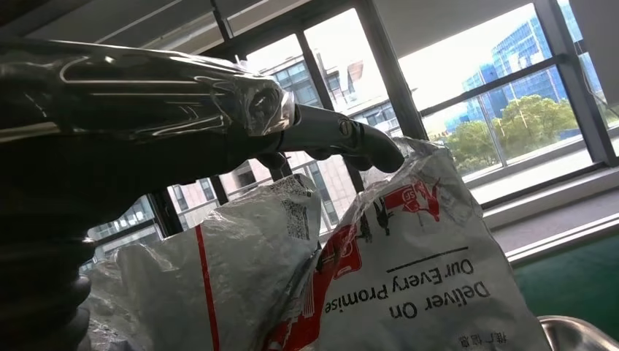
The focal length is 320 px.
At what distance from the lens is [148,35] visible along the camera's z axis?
1886mm

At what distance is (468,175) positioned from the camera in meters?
1.752

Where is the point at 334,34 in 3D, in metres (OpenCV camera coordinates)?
(0.140, -0.823, 1.794)

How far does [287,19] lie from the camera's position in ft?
5.839

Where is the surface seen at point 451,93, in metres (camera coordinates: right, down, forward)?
(0.769, -0.460, 1.704)

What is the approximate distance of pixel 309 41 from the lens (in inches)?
71.93

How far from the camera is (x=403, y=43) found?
1.653 metres

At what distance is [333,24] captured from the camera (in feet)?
5.860

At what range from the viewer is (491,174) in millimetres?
1725

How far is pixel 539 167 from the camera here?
167.2cm

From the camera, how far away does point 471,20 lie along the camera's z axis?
156.5cm

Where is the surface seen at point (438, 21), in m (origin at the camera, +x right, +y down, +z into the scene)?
(0.657, -0.805, 1.600)
